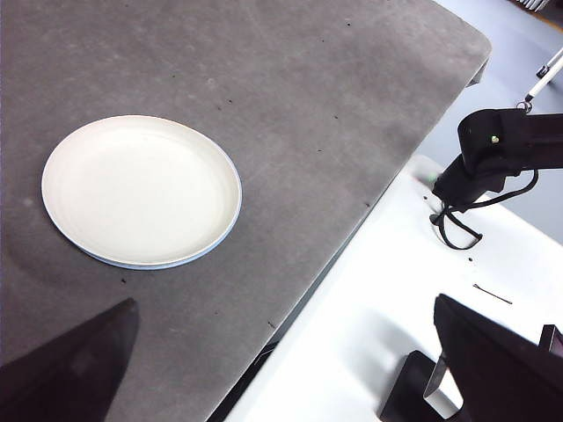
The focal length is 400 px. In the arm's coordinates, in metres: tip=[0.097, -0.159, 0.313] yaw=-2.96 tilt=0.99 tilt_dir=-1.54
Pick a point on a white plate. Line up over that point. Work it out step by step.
White plate: at (142, 188)
Going straight down, the gripper lands: below the picture
Gap right in the picture ≈ -0.112 m
Gap up in the picture ≈ 0.246 m
Picture right, in the arm's axes = (cos(yaw), sin(yaw)) = (cos(-2.96), sin(-2.96)) = (-0.984, -0.181)
Picture up, in the arm's axes = (-sin(yaw), cos(yaw)) = (0.181, -0.984)
Move = gap right × picture right + gap up × picture up = -0.112 × (-0.984, -0.181) + 0.246 × (0.181, -0.984) = (0.155, -0.222) m
Target = tip + move = (0.097, -0.159) + (0.155, -0.222) = (0.252, -0.381) m
Length of the move = √(0.155² + (-0.222)²) = 0.271 m
Lined up before the move (within 0.02 m)? 0.271 ≥ 0.02, so no
